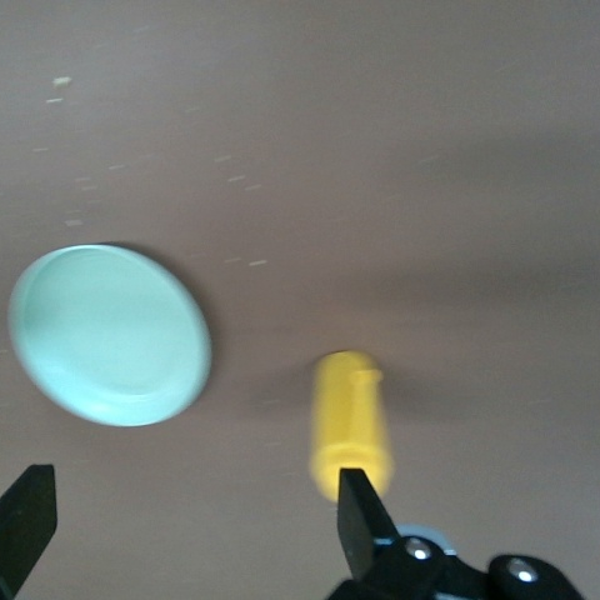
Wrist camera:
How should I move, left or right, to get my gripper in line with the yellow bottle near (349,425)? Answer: Right.
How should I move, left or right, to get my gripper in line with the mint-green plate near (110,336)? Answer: Left.
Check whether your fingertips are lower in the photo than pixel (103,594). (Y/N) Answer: N.
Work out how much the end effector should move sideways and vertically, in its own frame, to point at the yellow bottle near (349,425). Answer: 9.6 cm right, 5.2 cm down.
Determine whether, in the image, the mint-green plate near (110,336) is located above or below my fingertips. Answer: Above.
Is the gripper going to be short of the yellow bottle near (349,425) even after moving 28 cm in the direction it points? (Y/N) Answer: N.
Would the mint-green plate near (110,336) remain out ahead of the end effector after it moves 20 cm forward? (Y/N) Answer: Y.
